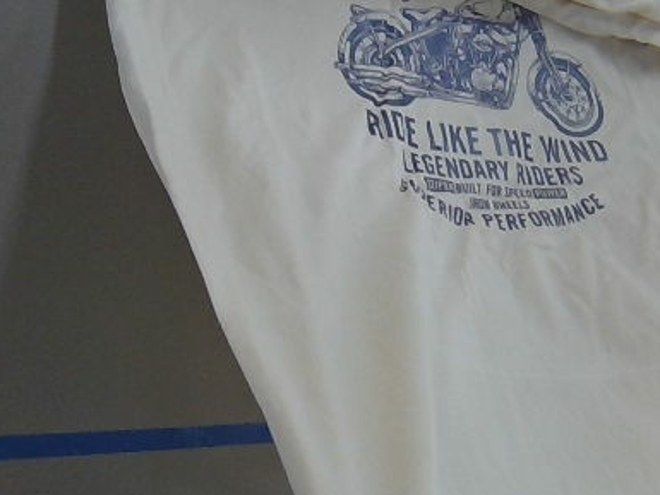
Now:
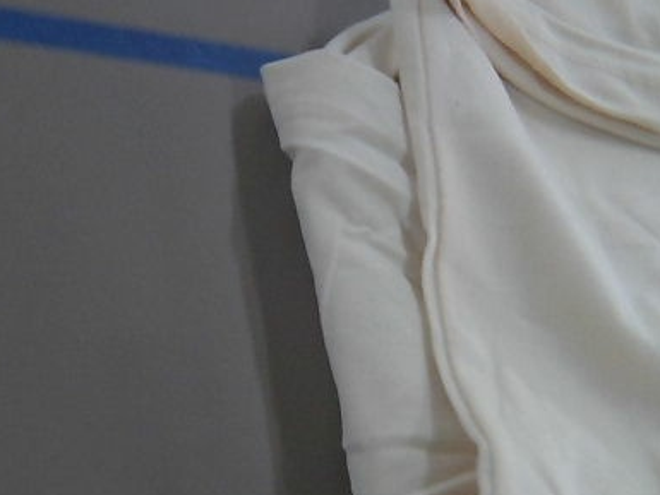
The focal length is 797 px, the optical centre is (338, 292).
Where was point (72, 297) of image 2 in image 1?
out of view
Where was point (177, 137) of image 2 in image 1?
out of view
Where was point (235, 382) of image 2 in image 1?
out of view
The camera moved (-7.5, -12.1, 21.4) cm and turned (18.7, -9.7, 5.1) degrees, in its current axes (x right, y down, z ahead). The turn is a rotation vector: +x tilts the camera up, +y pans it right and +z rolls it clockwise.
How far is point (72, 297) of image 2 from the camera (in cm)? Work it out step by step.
In image 1: out of view, so can't triangulate
Estimated depth ≈ 19.0 cm
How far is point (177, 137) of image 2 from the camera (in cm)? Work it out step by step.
In image 1: out of view, so can't triangulate
Estimated depth ≈ 21.2 cm
